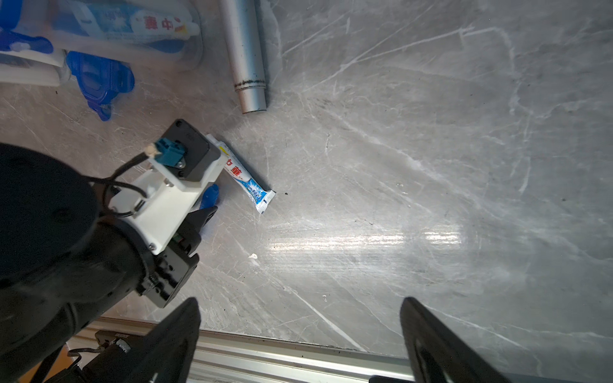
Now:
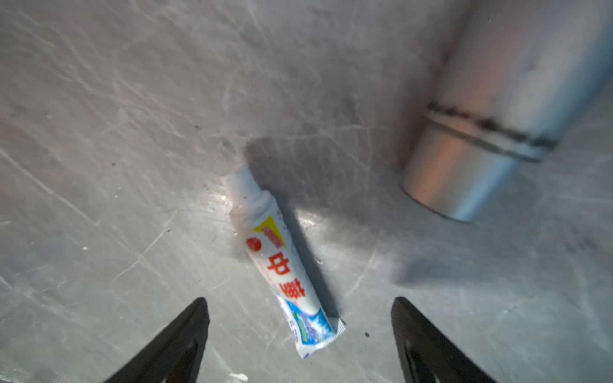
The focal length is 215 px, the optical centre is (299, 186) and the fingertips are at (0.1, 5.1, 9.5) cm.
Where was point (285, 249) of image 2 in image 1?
[229, 156]
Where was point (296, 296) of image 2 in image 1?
[238, 173]
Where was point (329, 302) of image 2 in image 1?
[263, 183]
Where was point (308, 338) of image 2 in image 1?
[256, 197]
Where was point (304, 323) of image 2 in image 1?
[247, 187]
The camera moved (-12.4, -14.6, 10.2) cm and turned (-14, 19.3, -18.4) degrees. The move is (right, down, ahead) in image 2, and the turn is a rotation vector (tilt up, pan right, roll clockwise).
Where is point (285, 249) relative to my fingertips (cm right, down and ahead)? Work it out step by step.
Match in image 1: (229, 156)
Lens distortion: small
Without the rotation = (229, 156) rotated by (14, -19.3, 18.4) degrees = (153, 47)
Parallax in y = 47 - 249 = -202 px
Pixels from centre = 47 - 186 = -139 px
Depth = (focal length × move down - pixels from centre × move ahead) / parallax = (215 × (-14.6) - (-139) × 10.2) / (-202) = (-3139 - (-1417.8)) / (-202) = -1721.2 / (-202) = 8.5 cm
Right of the camera ≈ -0.6 cm
Down from the camera ≈ 2.3 cm
From the fingertips = (right, down, depth) - fingertips = (-0.6, 2.3, 8.5) - (0.1, 5.1, 9.5) = (-0.7, -2.8, -1.0) cm
Between the fingers? no
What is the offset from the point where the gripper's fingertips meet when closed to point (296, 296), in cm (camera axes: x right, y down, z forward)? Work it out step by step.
Match in image 1: (238, 173)
Lens distortion: small
Without the rotation = (238, 173) rotated by (14, -19.3, 18.4) degrees = (161, 74)
Parallax in y = 74 - 296 = -222 px
Pixels from centre = 74 - 186 = -112 px
Depth = (focal length × move down - pixels from centre × move ahead) / parallax = (215 × (-14.6) - (-112) × 10.2) / (-222) = (-3139 - (-1142.4)) / (-222) = -1996.6 / (-222) = 9.0 cm
Right of the camera ≈ -0.1 cm
Down from the camera ≈ 4.3 cm
From the fingertips = (right, down, depth) - fingertips = (-0.1, 4.3, 9.0) - (0.1, 5.1, 9.5) = (-0.2, -0.8, -0.5) cm
Between the fingers? yes
